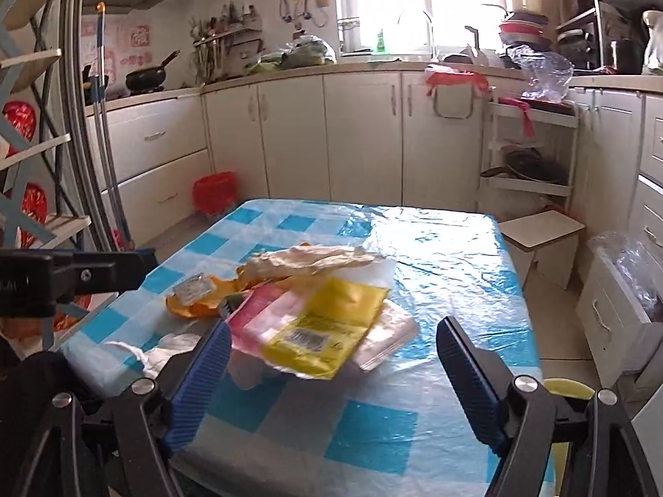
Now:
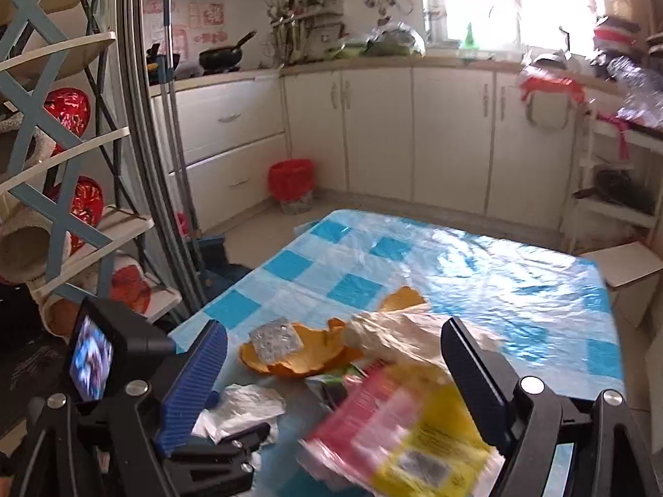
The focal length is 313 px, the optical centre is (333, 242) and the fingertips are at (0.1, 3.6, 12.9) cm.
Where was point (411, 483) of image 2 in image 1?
[296, 349]
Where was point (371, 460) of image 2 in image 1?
[261, 337]
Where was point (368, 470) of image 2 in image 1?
[259, 344]
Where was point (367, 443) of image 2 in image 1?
[258, 326]
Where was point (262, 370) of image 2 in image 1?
[186, 314]
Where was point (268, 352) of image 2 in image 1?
[187, 296]
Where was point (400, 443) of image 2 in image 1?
[286, 325]
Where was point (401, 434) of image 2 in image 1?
[288, 319]
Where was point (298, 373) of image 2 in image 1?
[213, 308]
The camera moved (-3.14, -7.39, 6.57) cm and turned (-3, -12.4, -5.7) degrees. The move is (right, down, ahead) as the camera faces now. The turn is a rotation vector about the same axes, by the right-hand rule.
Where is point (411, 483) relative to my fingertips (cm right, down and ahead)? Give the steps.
Same point in image 1: (296, 349)
Lens distortion: too large to triangulate
Depth by eye ~ 13.0 cm
Right of the camera ~ 4.3 cm
Down from the camera ~ 13.3 cm
From the fingertips = (right, down, depth) - fingertips = (4.3, 13.3, 13.0) - (0.1, 3.6, 12.9) = (4.2, 9.7, 0.1) cm
Is that point where the fingertips would close? no
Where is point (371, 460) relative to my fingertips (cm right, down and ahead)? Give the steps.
Same point in image 1: (261, 337)
Lens distortion: too large to triangulate
Depth by eye ~ 14.5 cm
Right of the camera ~ 2.1 cm
Down from the camera ~ 12.4 cm
From the fingertips = (right, down, depth) - fingertips = (2.1, 12.4, 14.5) - (0.1, 3.6, 12.9) = (2.0, 8.8, 1.6) cm
Is that point where the fingertips would close? no
